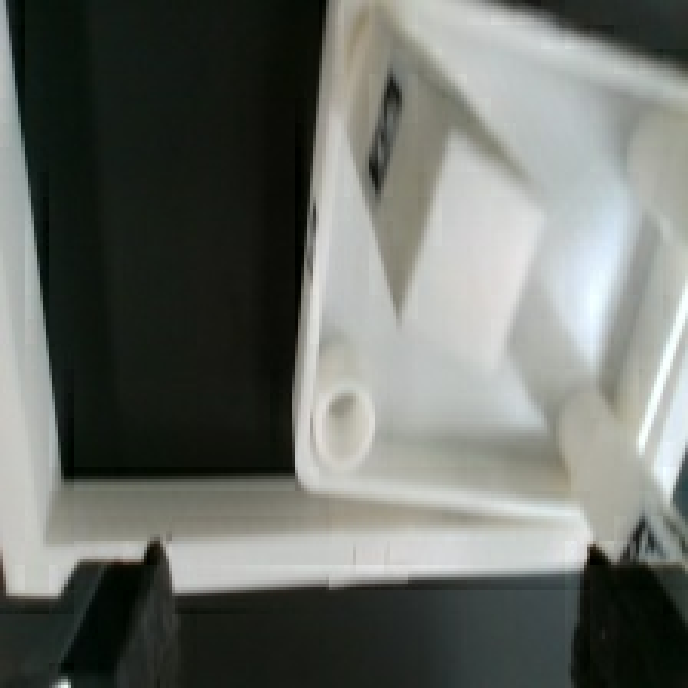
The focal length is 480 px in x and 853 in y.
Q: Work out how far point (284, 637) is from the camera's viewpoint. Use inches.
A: It's about 13.3 in away.
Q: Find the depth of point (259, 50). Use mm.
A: Estimated at 230 mm.
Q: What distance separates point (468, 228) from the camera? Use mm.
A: Around 125 mm.
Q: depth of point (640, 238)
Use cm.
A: 28.9 cm.
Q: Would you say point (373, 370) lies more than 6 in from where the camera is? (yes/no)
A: Yes.
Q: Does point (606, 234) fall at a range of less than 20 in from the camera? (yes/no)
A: Yes.
